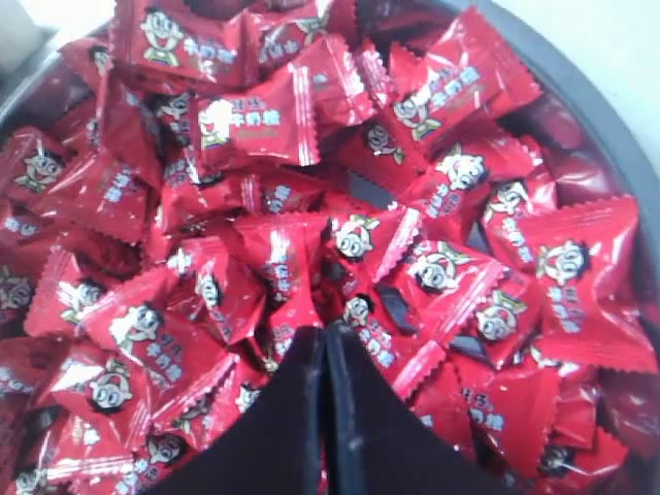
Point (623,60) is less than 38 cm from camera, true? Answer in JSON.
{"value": true}
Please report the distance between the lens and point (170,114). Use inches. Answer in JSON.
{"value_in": 6.7}
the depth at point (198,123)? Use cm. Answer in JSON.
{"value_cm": 15.7}
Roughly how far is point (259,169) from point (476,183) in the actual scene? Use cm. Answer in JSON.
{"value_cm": 6.7}
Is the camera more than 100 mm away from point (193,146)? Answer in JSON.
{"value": true}
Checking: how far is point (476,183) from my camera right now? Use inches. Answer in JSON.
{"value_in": 5.9}
